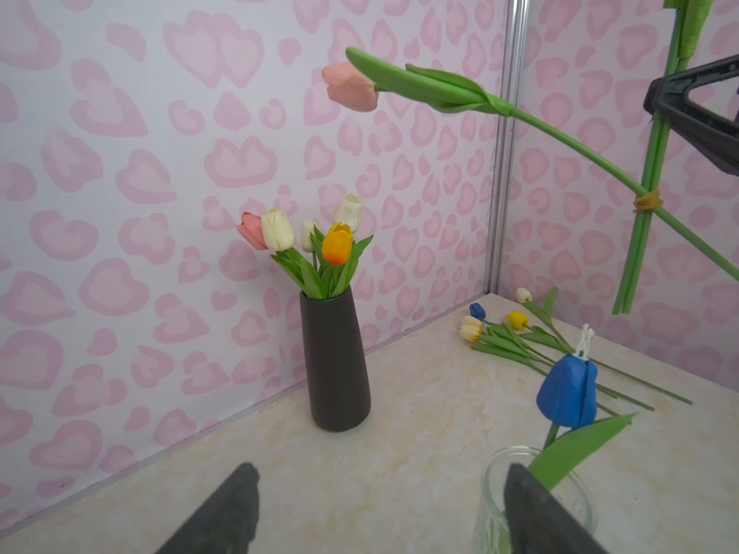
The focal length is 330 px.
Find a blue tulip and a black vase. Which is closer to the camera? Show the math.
Blue tulip: pixel (568, 389), depth ≈ 20.4 cm
Black vase: pixel (336, 366), depth ≈ 46.3 cm
Depths: 20.4 < 46.3
Answer: blue tulip
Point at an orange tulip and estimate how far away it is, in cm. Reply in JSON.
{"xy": [339, 239], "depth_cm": 34.6}
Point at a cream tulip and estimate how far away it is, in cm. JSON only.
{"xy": [277, 225], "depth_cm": 36.0}
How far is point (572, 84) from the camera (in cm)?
65.5
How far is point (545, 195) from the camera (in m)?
0.756
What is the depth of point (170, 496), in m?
0.436
